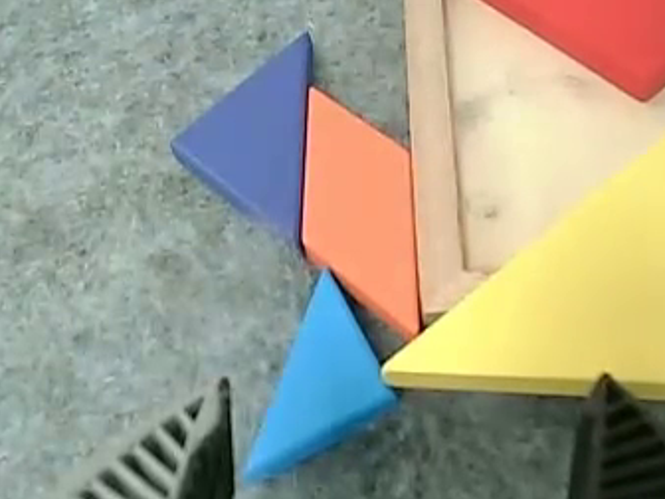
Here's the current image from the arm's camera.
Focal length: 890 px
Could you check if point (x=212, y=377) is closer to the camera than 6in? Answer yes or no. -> no
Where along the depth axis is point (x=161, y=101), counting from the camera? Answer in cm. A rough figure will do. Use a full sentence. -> Measured from the camera, point (x=161, y=101) is 24cm away.
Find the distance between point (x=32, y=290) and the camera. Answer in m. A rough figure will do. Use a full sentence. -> The camera sees point (x=32, y=290) at a depth of 0.21m.
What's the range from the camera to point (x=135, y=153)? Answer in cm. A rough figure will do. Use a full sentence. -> The z-distance from the camera to point (x=135, y=153) is 23cm.
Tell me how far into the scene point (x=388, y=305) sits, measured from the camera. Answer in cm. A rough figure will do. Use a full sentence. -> The range from the camera to point (x=388, y=305) is 19cm.
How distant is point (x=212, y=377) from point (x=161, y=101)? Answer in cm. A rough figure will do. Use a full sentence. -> Measured point to point, point (x=161, y=101) and point (x=212, y=377) are 8cm apart.
